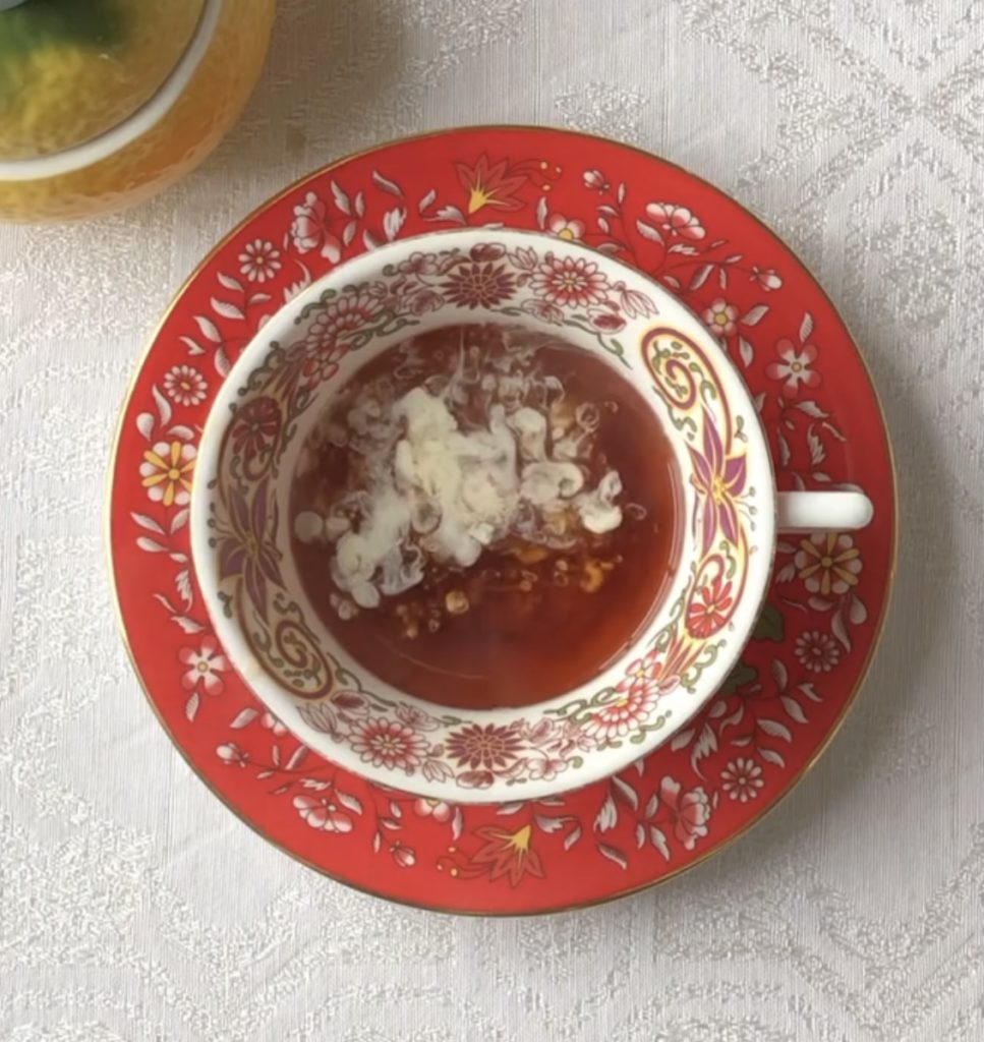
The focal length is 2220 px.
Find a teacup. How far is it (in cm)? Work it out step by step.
Pixel: (587, 323)
Opposite edges: (196, 511), (868, 516)
Size in pixels = √((868 - 196)² + (516 - 511)²) = 672 px
Actual size ≈ 11.8 cm
Depth = focal length · actual size / size in pixels = 2220 · 11.8 / 672 = 39.0 cm
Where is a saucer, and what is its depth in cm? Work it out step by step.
Pixel: (747, 702)
Opposite edges: (484, 909), (554, 133)
Size in pixels = √((554 - 484)² + (909 - 133)²) = 779 px
Actual size ≈ 14.3 cm
Depth = focal length · actual size / size in pixels = 2220 · 14.3 / 779 = 40.8 cm
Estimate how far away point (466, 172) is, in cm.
40.5
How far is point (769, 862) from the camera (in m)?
0.427
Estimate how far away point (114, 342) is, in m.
0.423
